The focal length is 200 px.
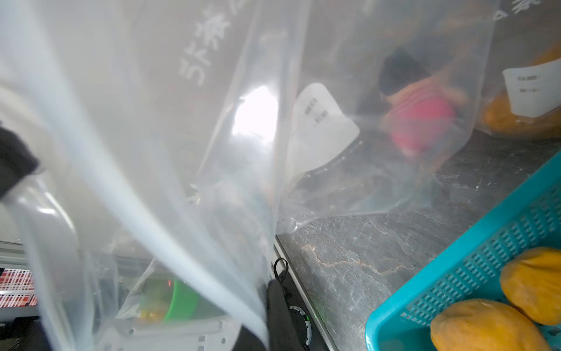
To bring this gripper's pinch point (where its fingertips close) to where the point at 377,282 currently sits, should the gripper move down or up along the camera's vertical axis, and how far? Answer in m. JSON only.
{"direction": "down", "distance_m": 0.114}

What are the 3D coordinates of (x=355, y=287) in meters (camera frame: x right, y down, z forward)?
(0.151, 0.184, 0.346)

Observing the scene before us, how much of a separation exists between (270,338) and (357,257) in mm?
353

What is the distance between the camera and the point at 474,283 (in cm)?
23.0

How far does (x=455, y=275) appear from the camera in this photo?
0.691ft

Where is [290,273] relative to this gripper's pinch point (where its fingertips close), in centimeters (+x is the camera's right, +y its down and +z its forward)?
(4.5, 15.6, 35.3)

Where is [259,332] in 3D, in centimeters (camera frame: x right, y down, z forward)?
(-0.3, 4.7, 6.3)

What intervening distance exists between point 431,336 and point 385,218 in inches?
6.29

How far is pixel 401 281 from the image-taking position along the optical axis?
0.30 m

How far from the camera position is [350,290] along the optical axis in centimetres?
34.9

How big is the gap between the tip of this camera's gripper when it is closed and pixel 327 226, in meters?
0.35

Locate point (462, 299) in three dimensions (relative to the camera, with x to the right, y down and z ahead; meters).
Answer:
(0.238, 0.143, 0.243)

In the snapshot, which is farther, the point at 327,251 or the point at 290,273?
the point at 290,273

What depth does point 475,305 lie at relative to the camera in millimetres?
221

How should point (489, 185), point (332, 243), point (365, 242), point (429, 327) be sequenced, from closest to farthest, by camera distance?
point (429, 327) < point (489, 185) < point (365, 242) < point (332, 243)

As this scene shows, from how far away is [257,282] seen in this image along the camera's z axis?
8.4cm

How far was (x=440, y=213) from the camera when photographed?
302 millimetres

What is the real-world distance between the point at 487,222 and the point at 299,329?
0.784 ft

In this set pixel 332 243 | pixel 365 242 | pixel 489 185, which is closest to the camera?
pixel 489 185

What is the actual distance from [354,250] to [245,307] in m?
0.35

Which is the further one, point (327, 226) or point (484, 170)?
point (327, 226)

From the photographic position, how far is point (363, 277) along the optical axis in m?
0.34

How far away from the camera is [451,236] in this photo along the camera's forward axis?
0.28 m

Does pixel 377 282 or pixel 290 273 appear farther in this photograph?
pixel 290 273

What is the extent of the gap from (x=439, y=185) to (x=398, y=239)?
0.338 feet

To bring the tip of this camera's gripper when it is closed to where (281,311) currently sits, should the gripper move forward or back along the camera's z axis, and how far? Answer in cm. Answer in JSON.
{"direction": "back", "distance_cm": 2.6}

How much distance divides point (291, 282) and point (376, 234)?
206 millimetres
